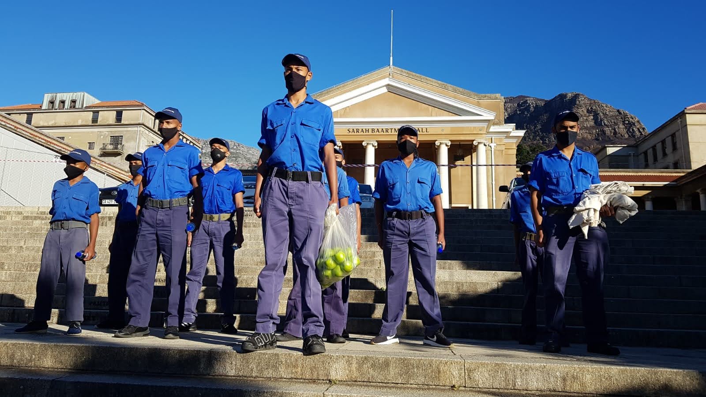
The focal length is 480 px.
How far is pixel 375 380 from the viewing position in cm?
317

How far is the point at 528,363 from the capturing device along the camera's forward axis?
312cm

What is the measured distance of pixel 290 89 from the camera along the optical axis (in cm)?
381

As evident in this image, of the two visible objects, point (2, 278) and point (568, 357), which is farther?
point (2, 278)

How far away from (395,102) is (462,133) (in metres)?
4.71

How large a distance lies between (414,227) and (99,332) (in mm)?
3278

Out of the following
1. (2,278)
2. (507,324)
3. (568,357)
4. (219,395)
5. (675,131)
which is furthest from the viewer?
(675,131)

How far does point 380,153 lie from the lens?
33.1m

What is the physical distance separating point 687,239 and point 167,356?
10566 millimetres

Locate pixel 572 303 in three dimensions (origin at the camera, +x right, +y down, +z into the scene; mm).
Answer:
(2760, 1320, 6102)

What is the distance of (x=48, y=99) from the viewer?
236 ft

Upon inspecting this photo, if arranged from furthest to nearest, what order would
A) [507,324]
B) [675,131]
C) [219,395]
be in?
1. [675,131]
2. [507,324]
3. [219,395]

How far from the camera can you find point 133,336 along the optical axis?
428cm

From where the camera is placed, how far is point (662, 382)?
9.87 feet

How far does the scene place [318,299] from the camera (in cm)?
354

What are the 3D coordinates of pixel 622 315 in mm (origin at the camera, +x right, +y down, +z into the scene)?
(3251, 1406, 5836)

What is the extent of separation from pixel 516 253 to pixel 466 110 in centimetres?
2502

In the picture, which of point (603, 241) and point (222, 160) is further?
point (222, 160)

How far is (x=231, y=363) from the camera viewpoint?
3268mm

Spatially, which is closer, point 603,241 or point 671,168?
point 603,241

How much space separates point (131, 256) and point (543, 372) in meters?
4.15

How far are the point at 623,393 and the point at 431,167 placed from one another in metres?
2.65

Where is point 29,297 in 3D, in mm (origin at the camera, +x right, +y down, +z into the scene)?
(-4414, 1357, 6605)
